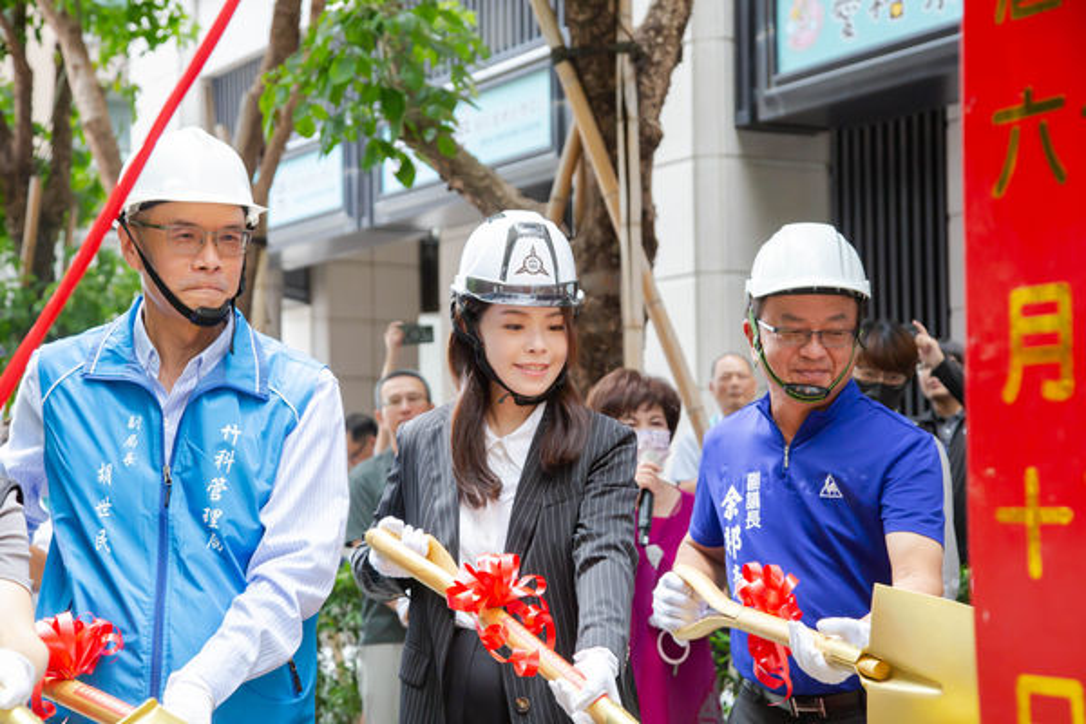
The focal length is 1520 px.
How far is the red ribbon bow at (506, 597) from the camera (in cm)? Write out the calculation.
Edges: (456, 578), (538, 674)
Actual size ~ 25.7 cm
Size in pixels = sqrt((538 - 456)**2 + (674 - 578)**2) = 126 px
Depth = focal length * actual size / size in pixels = 1520 * 25.7 / 126 = 310.0 cm
